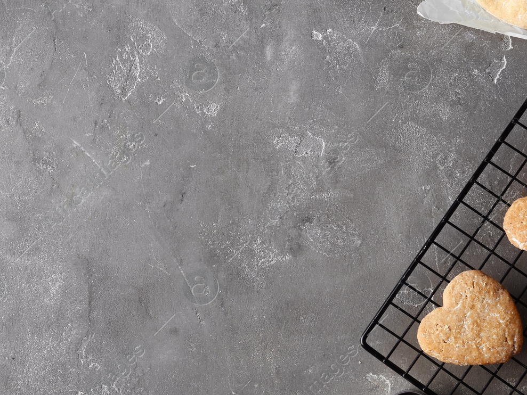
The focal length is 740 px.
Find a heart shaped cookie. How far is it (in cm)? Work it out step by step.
Position in the image: (473, 323)
Endpoints: (418, 342), (516, 307)
Apparent span = √((516 - 418)² + (342 - 307)²) = 104 px
Real span ≈ 6.0 cm
Depth = focal length × real span / apparent span = 740 × 6.0 / 104 = 42.7 cm
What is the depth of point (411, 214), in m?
0.463
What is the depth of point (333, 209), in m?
0.467
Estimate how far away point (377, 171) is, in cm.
46.6
